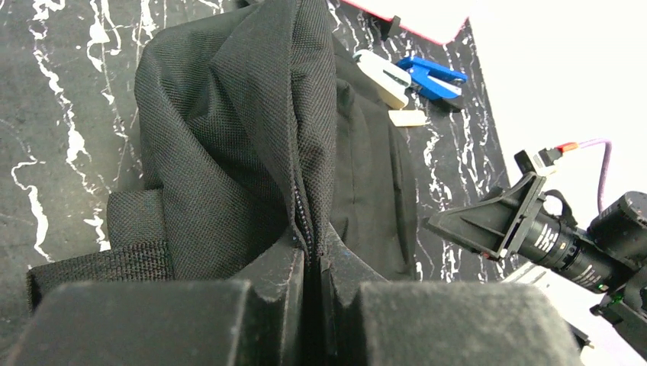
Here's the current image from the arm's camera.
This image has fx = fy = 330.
Prompt: Do you think the point at x=628, y=79 or the point at x=162, y=245 is closer to the camera?
Response: the point at x=162, y=245

Prompt: Which is farther from the spot the photo was taken from, the point at x=610, y=235 or the point at x=391, y=102?
Response: the point at x=391, y=102

Prompt: The point at x=115, y=175 closer than 52 cm to the lens? True or false?
Response: true

Prompt: Need depth of the point at x=606, y=24 from the camera.
Response: ~54.0 cm

Prompt: Estimate the distance from the camera to the point at x=17, y=60.
Response: ~27.2 cm

Prompt: What is the Euclidean distance between the point at x=610, y=235 and the point at x=606, y=24?
Response: ~41.7 cm

